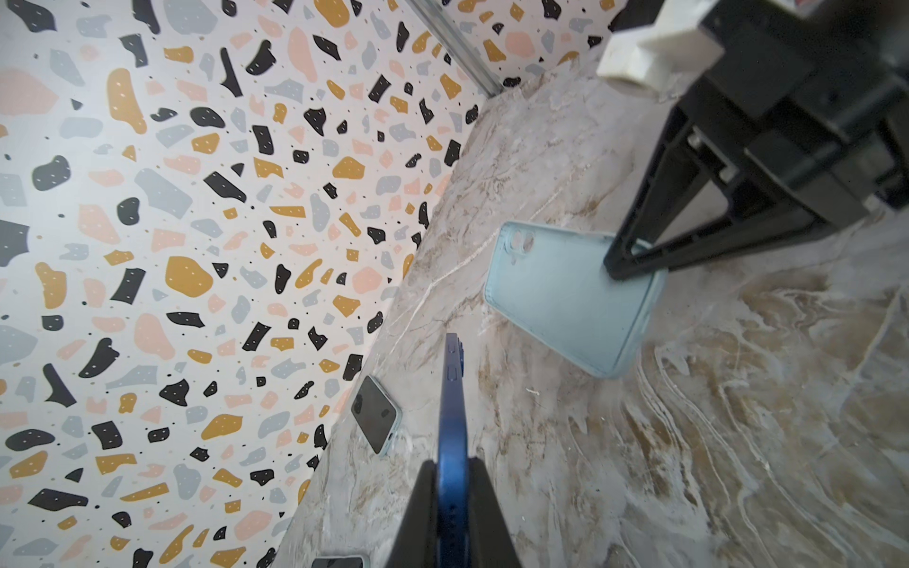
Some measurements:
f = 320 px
* **the pale mint phone case located at (550, 287) physical width:** 8 centimetres
* **the blue phone located at (452, 478) distance from viewpoint:** 8 centimetres
* **the pale mint phone case located at (550, 287) z distance from camera:** 23 centimetres
